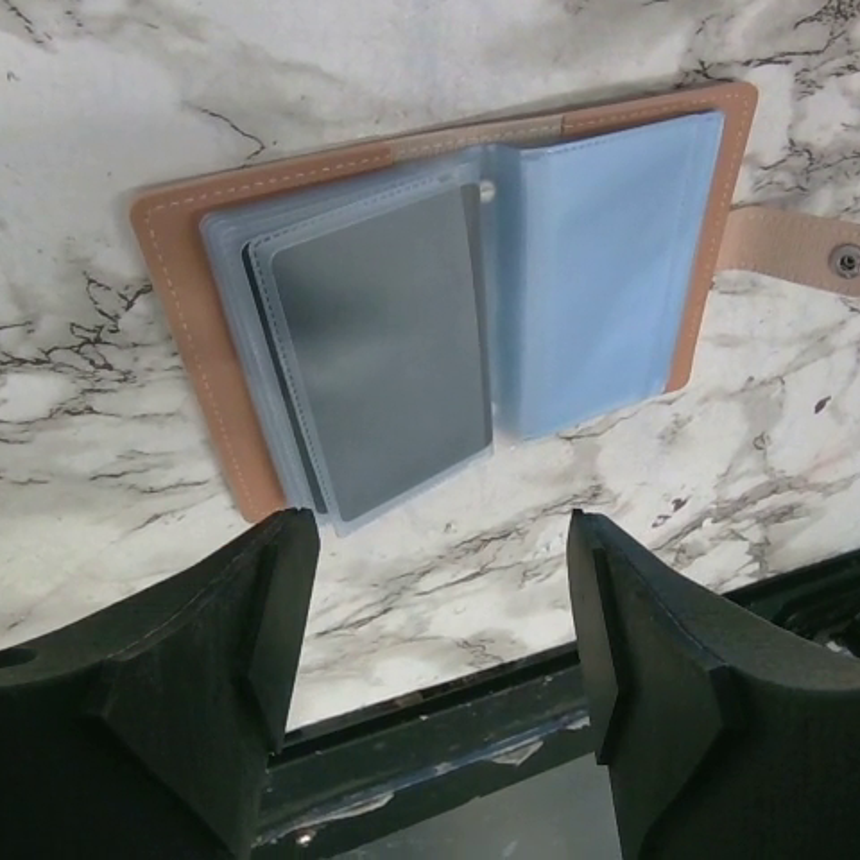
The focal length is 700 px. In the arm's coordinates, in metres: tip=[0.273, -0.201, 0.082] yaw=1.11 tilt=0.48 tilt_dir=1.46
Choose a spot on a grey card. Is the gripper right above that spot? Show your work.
Grey card: pixel (387, 352)
Going straight down, the gripper lands at: (365, 404)
Offset right in the picture: about 0.008 m
Offset up in the picture: about 0.013 m
Picture right, in the arm's axes = (cos(yaw), sin(yaw)) = (cos(1.11), sin(1.11)) = (0.445, 0.896)
Picture up, in the arm's axes = (-sin(yaw), cos(yaw)) = (-0.896, 0.445)
Move = offset right * picture right + offset up * picture up = 0.008 * (0.445, 0.896) + 0.013 * (-0.896, 0.445) = (-0.008, 0.013) m
New position = tip + move = (0.273, -0.201) + (-0.008, 0.013) = (0.265, -0.188) m
Distance to move = sqrt((-0.008)^2 + 0.013^2) = 0.015 m
Lined up (within 0.02 m)? 0.015 < 0.02, so yes
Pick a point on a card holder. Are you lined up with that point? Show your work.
Card holder: pixel (430, 307)
Going straight down, the gripper lands at: (365, 404)
Offset right in the picture: about 0.020 m
Offset up in the picture: about 0.022 m
Picture right, in the arm's axes = (cos(yaw), sin(yaw)) = (cos(1.11), sin(1.11)) = (0.445, 0.896)
Picture up, in the arm's axes = (-sin(yaw), cos(yaw)) = (-0.896, 0.445)
Move = offset right * picture right + offset up * picture up = 0.020 * (0.445, 0.896) + 0.022 * (-0.896, 0.445) = (-0.011, 0.028) m
New position = tip + move = (0.273, -0.201) + (-0.011, 0.028) = (0.262, -0.173) m
Distance to move = sqrt((-0.011)^2 + 0.028^2) = 0.030 m
Lined up (within 0.02 m)? 0.030 >= 0.02, so no
